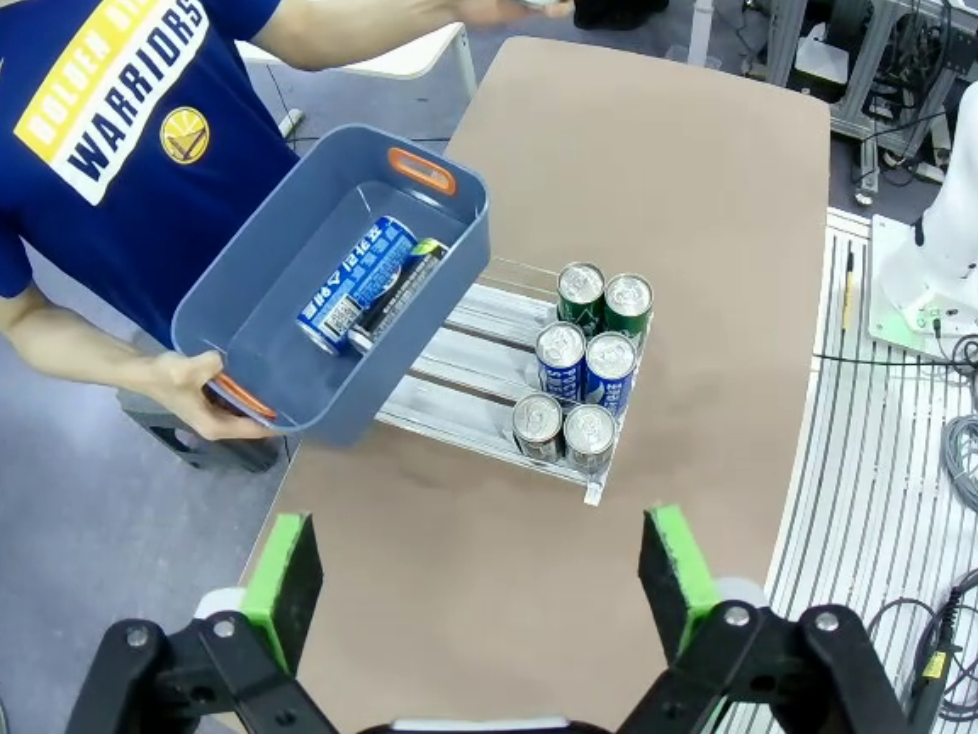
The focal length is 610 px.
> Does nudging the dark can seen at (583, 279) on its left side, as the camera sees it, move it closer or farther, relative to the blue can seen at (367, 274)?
farther
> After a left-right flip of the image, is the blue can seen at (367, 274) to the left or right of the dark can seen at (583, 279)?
right
